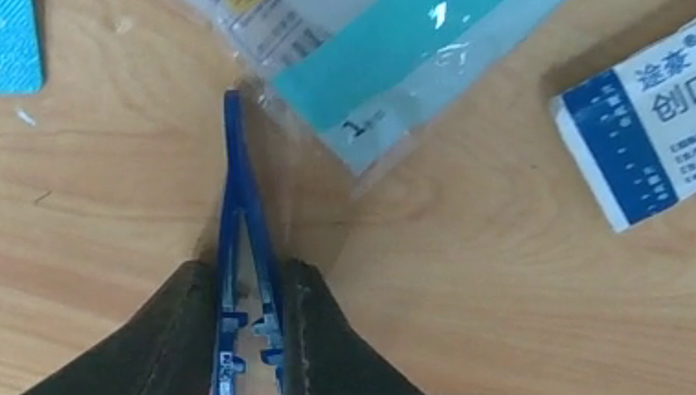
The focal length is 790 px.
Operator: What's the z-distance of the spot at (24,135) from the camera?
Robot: 13.1 centimeters
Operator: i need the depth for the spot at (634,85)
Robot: 12.6 centimeters
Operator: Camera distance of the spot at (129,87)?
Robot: 12.8 centimeters
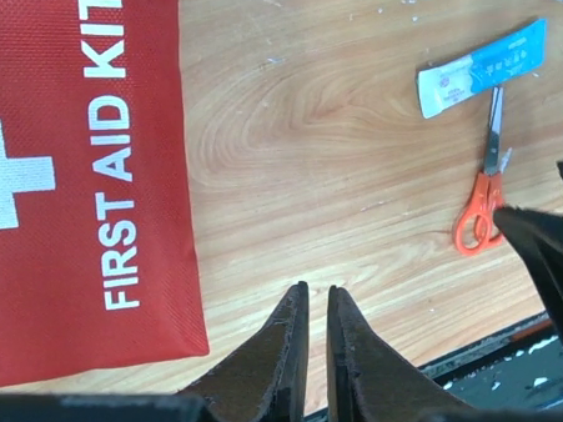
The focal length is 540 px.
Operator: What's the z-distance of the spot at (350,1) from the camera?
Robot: 23.1 centimeters
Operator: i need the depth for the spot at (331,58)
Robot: 23.7 centimeters
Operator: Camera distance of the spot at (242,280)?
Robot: 26.3 centimeters
